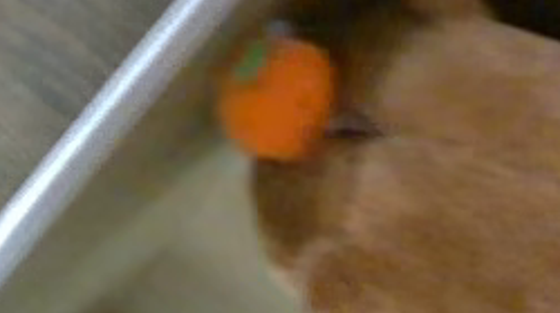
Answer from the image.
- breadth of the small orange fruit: 2.0 cm.
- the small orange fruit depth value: 12.2 cm.
